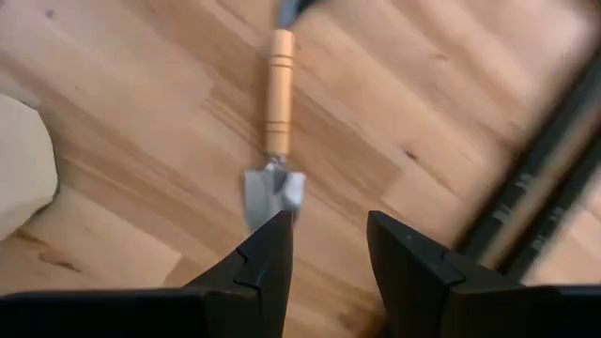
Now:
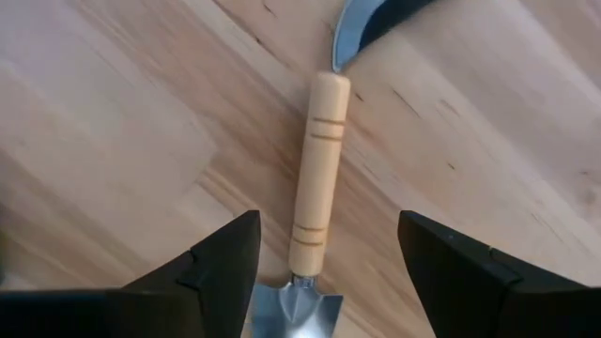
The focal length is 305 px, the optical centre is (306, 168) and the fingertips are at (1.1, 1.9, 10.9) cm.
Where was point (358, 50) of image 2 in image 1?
[294, 16]
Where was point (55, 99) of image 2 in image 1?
[101, 55]
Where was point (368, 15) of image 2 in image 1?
out of view
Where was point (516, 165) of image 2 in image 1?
[393, 84]
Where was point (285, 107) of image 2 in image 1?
[254, 53]
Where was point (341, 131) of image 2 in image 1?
[291, 63]
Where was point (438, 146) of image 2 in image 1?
[348, 75]
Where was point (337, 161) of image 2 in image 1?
[291, 83]
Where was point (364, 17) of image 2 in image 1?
out of view
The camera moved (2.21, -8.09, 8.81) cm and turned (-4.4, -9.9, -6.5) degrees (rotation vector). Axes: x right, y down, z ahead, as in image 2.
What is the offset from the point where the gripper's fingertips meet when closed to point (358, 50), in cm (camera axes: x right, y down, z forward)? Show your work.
In image 1: (294, 16)
Lens distortion: small
Without the rotation = (294, 16) rotated by (4.4, 9.9, 6.5) degrees = (367, -14)
Shift in y = -14 - 50 = -64 px
Pixels from centre = -14 - 168 = -182 px
Depth = (focal length * move down - pixels from centre * move ahead) / shift = (305 * (-8.09) - (-182) * 8.81) / (-64) = (-2467.45 - (-1603.42)) / (-64) = -864.03 / (-64) = 13.5 cm
Right of the camera = (x - centre x) * depth / focal length = (358 - 306) * 13.5 / 305 = 2.3 cm
Down from the camera = (y - centre y) * depth / focal length = (50 - 168) * 13.5 / 305 = -5.2 cm
Offset = (right, down, depth) - fingertips = (2.3, -5.2, 13.5) - (1.1, 1.9, 10.9) = (1.2, -7.1, 2.6) cm
Between the fingers? no
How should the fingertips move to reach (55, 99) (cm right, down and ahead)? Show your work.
In image 1: (101, 55)
Lens distortion: small
Without the rotation = (101, 55) rotated by (4.4, 9.9, 6.5) degrees = (179, 21)
Shift in x = 179 - 55 = 124 px
Pixels from centre = 179 - 306 = -127 px
Depth = (focal length * move right - pixels from centre * move ahead) / shift = (305 * 2.21 - (-127) * 8.81) / 124 = (674.05 - (-1118.87)) / 124 = 1792.92 / 124 = 14.5 cm
Right of the camera: about -12.1 cm
Down from the camera: about -3.3 cm
Offset = (right, down, depth) - fingertips = (-12.1, -3.3, 14.5) - (1.1, 1.9, 10.9) = (-13.2, -5.2, 3.6) cm
Between the fingers? no
